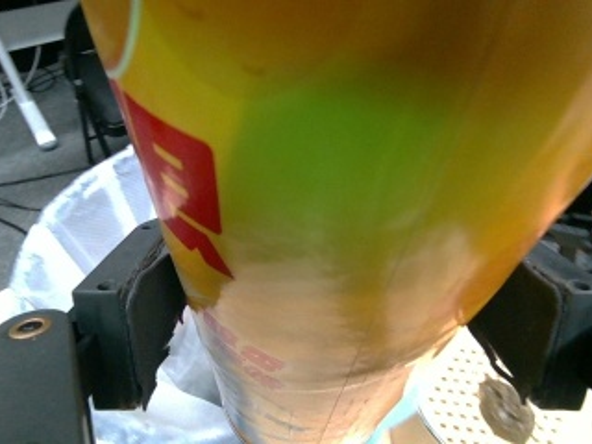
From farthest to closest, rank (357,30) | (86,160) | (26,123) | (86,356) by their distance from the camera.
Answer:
1. (26,123)
2. (86,160)
3. (86,356)
4. (357,30)

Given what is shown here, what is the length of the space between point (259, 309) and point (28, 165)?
1811 millimetres

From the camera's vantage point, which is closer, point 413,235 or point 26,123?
point 413,235

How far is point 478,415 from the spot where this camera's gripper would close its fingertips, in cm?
33.2

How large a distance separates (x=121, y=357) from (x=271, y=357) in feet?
0.086

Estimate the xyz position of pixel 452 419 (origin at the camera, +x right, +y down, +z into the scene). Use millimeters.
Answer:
(137, 174, 354)

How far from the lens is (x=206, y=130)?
0.041 meters

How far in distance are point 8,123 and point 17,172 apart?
0.351 metres

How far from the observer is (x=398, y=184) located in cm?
4.2

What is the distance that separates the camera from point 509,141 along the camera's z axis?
0.129ft

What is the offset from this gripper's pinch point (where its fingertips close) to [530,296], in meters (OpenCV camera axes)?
(0.038, 0.007, -0.035)

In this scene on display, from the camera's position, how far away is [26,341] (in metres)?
0.060

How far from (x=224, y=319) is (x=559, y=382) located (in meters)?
0.063

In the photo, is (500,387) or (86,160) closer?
(500,387)

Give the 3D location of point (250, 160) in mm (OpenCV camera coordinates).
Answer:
(-5, -6, 42)

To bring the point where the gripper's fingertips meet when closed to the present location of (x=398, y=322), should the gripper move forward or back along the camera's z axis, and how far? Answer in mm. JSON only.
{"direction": "back", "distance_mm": 50}

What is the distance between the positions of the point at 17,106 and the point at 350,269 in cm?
219.4

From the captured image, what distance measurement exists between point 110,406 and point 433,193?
6.7 centimetres

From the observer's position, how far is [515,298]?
0.083 metres

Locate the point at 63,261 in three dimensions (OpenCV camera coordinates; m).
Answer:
(-0.152, 0.026, 0.259)

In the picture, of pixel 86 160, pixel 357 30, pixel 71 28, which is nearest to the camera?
pixel 357 30

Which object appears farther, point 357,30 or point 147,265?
point 147,265

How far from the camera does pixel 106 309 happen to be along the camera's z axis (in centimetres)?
6.7

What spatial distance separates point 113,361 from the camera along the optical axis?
70 mm

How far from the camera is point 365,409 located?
0.092 meters

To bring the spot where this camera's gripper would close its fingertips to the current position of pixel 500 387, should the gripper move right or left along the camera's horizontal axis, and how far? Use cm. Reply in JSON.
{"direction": "right", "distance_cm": 18.1}

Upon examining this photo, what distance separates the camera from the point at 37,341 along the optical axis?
60mm
